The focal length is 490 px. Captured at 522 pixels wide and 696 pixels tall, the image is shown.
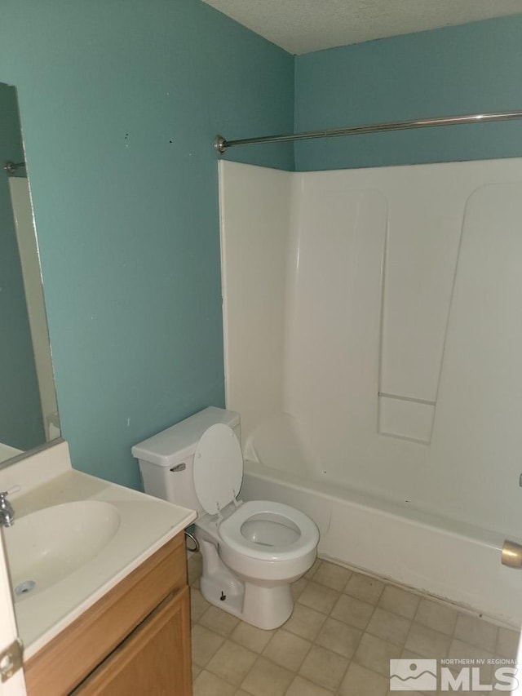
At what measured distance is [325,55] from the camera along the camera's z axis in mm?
2643

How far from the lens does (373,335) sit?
2.67m

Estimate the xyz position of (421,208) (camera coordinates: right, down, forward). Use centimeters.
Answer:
(80, -70, 246)

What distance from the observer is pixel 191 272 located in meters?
2.12

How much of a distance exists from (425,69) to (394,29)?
9.5 inches

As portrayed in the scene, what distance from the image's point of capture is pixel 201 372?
2.28 metres

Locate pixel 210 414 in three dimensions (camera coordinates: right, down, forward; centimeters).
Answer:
(-23, 30, 223)

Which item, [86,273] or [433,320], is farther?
[433,320]

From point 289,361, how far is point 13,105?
75.2 inches

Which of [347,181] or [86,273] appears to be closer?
[86,273]

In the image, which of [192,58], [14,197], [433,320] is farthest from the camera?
[433,320]

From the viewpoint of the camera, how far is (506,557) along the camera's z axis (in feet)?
2.42

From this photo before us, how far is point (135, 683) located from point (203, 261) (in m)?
1.55

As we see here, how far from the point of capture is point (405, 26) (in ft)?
7.63

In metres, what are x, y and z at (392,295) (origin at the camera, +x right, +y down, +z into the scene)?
(0.70, -0.28, 2.61)

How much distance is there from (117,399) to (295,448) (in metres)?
1.31

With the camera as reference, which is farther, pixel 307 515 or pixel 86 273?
pixel 307 515

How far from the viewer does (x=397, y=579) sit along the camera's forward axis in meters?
2.17

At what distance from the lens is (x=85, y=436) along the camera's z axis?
1723 mm

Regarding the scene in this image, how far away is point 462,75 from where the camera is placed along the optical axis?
2357 millimetres

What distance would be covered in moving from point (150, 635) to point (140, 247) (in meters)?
1.27

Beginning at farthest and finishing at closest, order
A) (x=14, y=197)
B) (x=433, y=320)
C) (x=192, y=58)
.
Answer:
(x=433, y=320)
(x=192, y=58)
(x=14, y=197)

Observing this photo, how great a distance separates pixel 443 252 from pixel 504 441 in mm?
990
